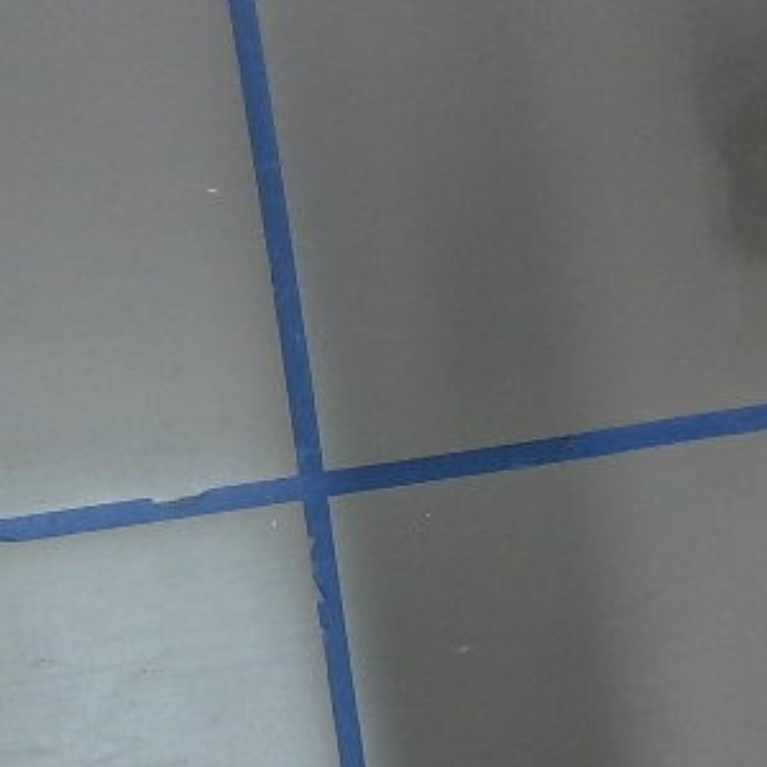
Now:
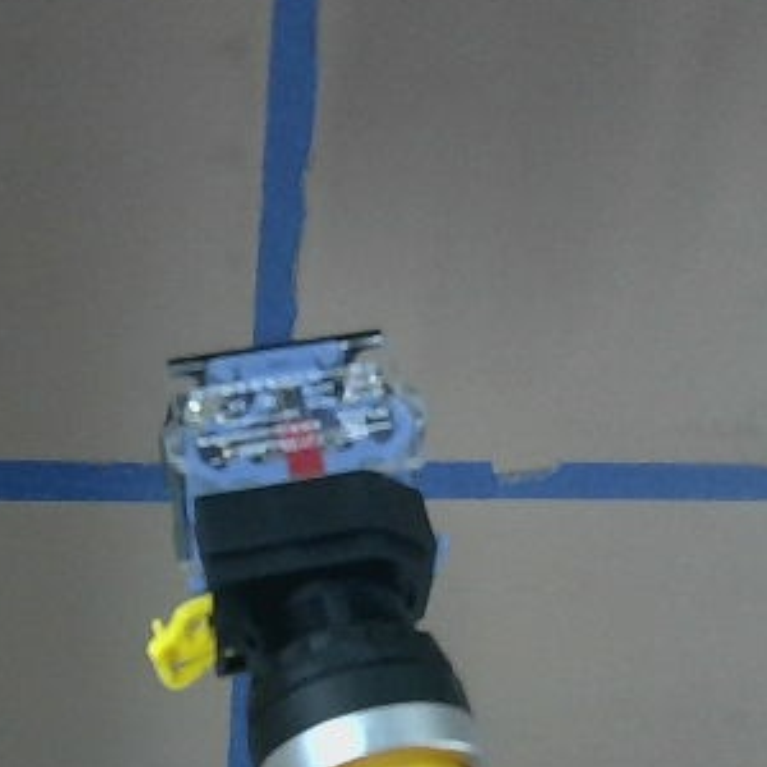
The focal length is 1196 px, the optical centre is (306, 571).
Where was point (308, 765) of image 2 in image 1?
moved
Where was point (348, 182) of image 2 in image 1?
out of view
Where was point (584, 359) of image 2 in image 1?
out of view
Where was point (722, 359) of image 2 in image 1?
out of view
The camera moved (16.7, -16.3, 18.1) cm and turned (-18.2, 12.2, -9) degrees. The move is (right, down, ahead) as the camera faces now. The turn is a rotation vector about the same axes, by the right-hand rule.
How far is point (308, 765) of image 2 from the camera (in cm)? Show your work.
Same point in image 1: it moved, so can't triangulate
Depth ~ 14.1 cm
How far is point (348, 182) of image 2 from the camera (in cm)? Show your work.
Same point in image 1: out of view, so can't triangulate
Depth ~ 24.6 cm
